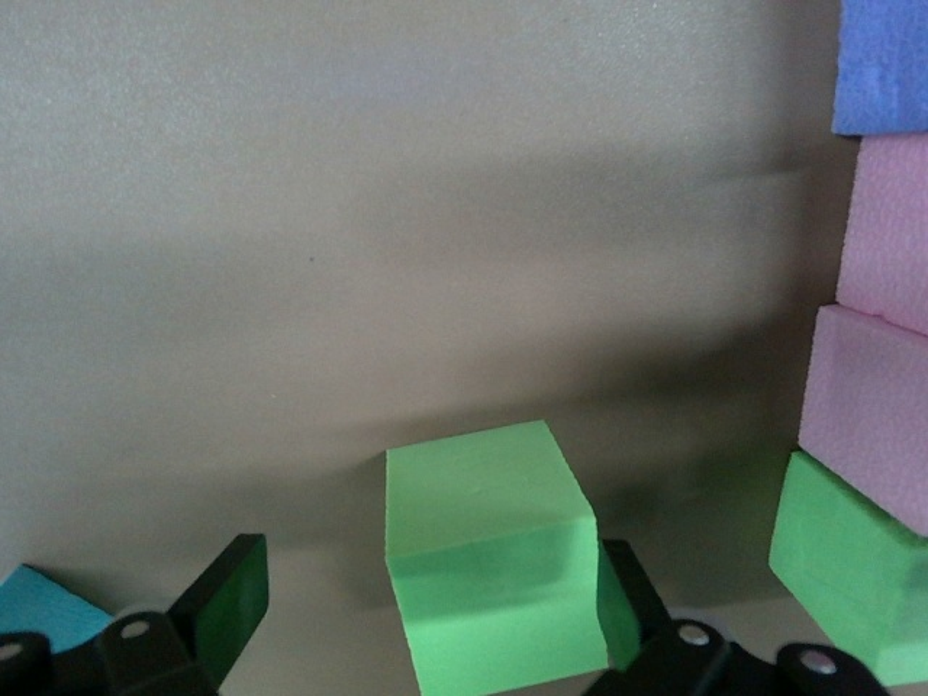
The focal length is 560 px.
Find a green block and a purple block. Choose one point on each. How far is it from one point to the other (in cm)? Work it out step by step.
Green block: pixel (490, 522), depth ~ 15.7 cm
Purple block: pixel (864, 409), depth ~ 18.7 cm
Difference in the image plane ~ 13.0 cm
Depth difference = 18.7 - 15.7 = 3.0 cm
Straight-line distance = sqrt(difference in the image plane**2 + depth difference**2) = sqrt(13.0**2 + 3.0**2) = 13.3 cm
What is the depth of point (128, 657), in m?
0.095
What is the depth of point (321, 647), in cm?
23.5
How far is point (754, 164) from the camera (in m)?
0.187
